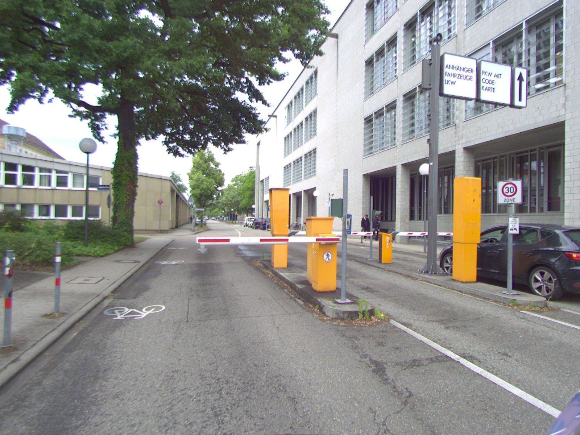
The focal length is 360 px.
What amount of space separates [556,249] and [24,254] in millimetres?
11661

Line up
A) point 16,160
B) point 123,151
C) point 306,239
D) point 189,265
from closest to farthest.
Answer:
1. point 306,239
2. point 189,265
3. point 123,151
4. point 16,160

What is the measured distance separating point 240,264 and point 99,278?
4.03 m

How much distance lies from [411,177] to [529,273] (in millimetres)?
19836

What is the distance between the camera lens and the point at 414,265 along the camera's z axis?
11.5 metres

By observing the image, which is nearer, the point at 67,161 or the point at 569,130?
the point at 569,130

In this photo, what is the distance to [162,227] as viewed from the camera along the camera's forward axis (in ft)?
109

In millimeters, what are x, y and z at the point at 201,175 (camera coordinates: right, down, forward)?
(-11344, -5249, 46695)

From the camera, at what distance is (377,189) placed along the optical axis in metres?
33.4

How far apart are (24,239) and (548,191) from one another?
19.1m

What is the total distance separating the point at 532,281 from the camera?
279 inches

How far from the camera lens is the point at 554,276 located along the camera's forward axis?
6.64m

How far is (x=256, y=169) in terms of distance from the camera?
3127 inches

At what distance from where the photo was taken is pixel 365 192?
1064 inches

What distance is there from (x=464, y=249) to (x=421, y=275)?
50.1 inches

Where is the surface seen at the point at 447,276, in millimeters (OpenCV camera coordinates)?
(3700, 1329, 8339)

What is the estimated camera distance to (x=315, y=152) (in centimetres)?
3964

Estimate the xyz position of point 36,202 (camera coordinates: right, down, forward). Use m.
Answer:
(-21.26, -1.19, 30.96)

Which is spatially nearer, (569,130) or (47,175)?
(569,130)

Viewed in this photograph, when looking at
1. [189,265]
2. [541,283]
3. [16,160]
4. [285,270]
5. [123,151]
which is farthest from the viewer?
[16,160]

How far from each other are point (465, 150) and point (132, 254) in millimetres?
14945

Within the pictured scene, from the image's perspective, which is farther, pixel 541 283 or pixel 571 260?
pixel 541 283

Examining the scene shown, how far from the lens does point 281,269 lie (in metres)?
9.08
